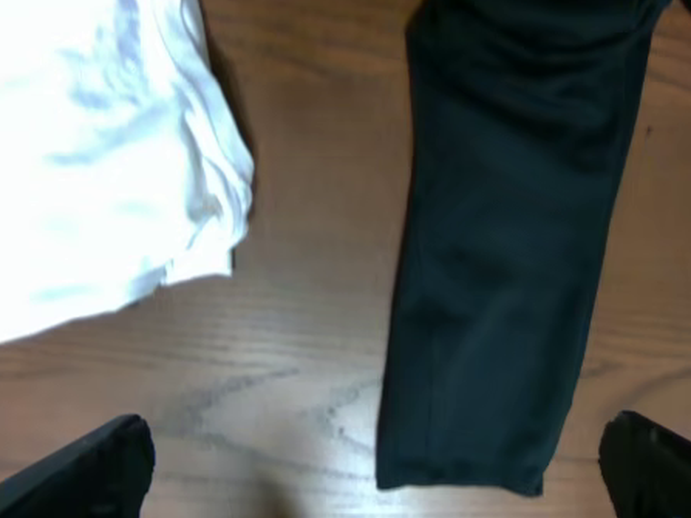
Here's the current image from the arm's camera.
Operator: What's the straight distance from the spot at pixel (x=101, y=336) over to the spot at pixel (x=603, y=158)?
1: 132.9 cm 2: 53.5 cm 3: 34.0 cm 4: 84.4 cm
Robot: 3
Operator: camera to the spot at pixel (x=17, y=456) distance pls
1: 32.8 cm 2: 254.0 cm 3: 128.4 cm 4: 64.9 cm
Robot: 1
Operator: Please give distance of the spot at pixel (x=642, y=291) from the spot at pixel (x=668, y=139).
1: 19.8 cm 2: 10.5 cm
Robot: 2
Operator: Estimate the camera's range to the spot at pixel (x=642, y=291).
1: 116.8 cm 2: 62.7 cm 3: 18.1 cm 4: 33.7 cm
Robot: 4
